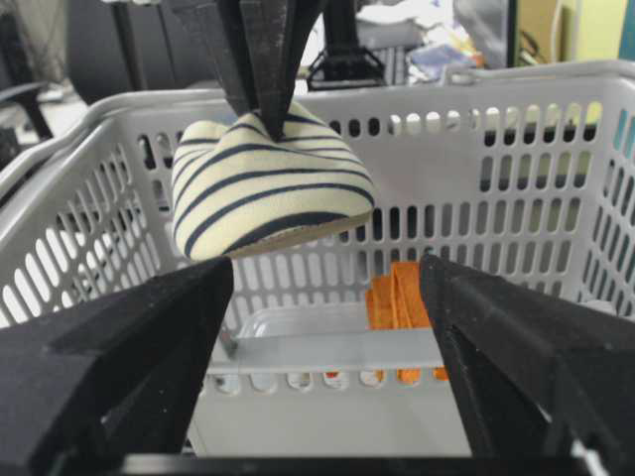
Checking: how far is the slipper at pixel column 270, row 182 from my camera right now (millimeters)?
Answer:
It's roughly 219 millimeters from the lens.
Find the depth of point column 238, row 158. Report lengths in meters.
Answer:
Estimated at 0.227 meters.
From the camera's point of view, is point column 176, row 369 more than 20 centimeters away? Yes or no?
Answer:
no
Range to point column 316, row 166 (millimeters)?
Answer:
227 millimeters or so.
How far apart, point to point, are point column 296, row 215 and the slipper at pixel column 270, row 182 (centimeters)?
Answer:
Best guess: 1.5 centimeters.
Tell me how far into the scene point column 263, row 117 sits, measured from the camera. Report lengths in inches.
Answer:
Roughly 9.5 inches from the viewpoint.
